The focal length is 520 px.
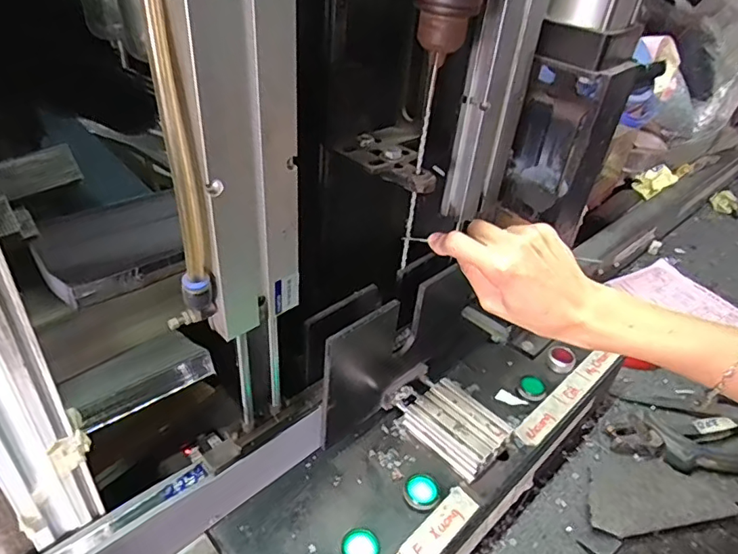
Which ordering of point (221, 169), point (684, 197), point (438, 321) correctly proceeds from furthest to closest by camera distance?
point (684, 197), point (438, 321), point (221, 169)

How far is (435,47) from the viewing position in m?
0.318

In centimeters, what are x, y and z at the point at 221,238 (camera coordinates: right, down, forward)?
(-7.6, -2.0, 26.7)

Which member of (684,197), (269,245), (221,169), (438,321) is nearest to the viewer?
(221,169)

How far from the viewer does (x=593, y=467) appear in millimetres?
553

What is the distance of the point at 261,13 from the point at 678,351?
1.084ft

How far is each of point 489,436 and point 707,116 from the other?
2.717 ft

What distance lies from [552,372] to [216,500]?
357 millimetres

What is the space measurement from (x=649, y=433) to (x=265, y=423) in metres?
0.436

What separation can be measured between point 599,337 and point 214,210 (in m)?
0.272

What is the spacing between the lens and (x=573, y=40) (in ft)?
1.319

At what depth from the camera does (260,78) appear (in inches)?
9.34

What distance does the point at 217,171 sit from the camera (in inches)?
9.73

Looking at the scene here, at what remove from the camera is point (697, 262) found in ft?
2.989

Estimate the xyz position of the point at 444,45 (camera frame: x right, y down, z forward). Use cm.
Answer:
(4.5, -13.9, 31.5)

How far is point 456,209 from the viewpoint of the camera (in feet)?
1.448

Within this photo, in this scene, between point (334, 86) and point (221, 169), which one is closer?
point (221, 169)

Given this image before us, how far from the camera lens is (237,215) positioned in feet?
0.876

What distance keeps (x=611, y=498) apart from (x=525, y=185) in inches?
12.57

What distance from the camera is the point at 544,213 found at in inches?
19.55

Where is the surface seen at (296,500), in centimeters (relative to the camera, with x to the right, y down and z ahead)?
(-5.8, 17.9, 41.9)

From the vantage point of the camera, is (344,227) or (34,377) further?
(344,227)

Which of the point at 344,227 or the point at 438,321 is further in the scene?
the point at 438,321
